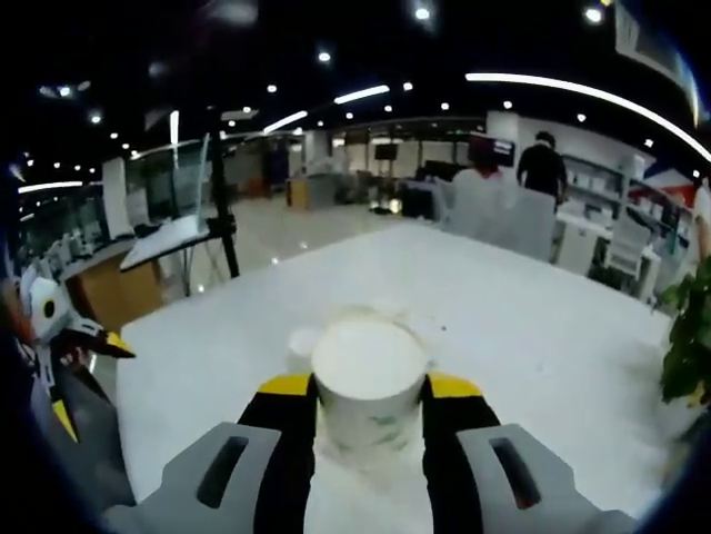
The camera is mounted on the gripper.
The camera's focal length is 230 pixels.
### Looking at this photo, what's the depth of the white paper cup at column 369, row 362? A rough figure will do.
about 0.09 m

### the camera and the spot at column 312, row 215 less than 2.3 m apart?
no

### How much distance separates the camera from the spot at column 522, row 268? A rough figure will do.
about 0.67 m

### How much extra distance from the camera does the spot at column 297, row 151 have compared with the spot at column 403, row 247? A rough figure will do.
about 4.47 m

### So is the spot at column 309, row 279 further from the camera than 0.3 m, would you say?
yes

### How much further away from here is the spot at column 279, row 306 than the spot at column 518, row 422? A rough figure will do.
about 0.26 m

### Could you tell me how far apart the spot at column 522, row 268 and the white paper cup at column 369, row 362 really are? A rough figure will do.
about 0.78 m

